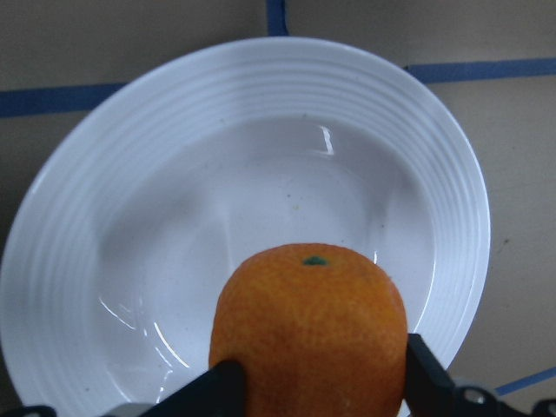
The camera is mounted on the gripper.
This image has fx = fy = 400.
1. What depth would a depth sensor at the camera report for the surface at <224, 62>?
5.4 in from the camera.
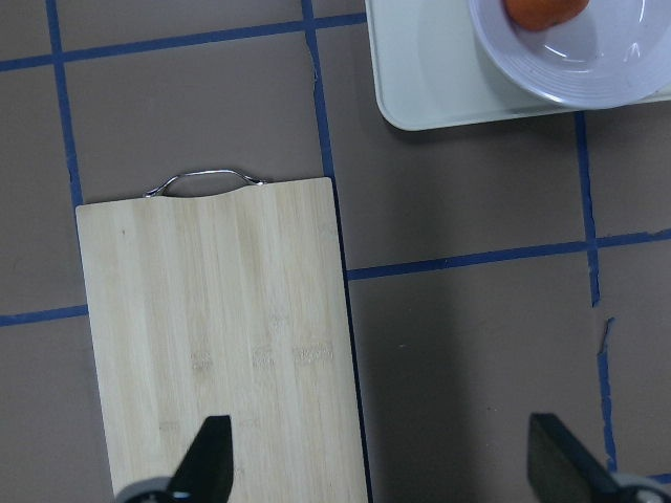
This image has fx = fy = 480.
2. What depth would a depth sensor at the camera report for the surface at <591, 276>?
18.2 in from the camera.
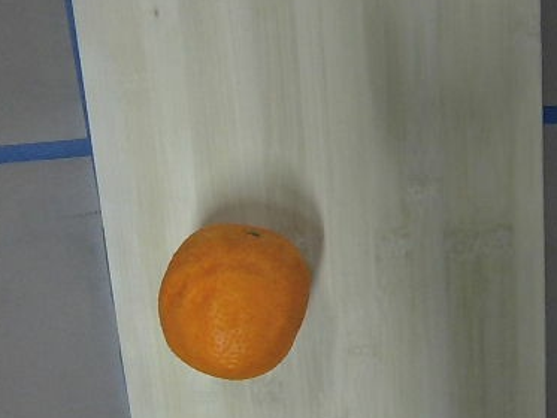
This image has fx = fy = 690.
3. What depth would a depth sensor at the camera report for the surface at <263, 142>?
13.2 in from the camera.
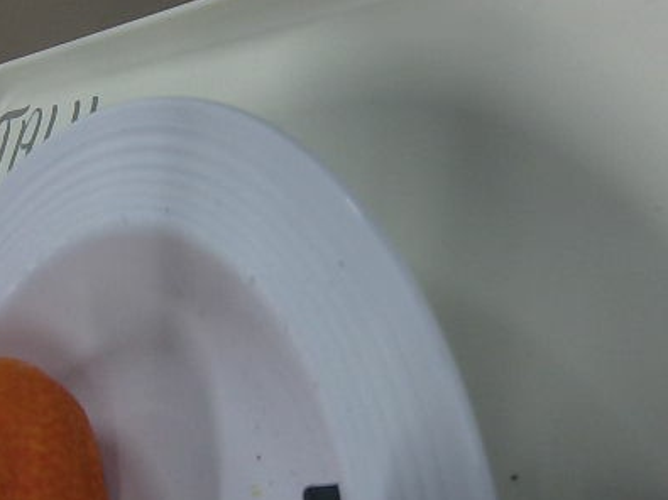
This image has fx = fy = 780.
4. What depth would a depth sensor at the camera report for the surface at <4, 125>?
13.3 in from the camera.
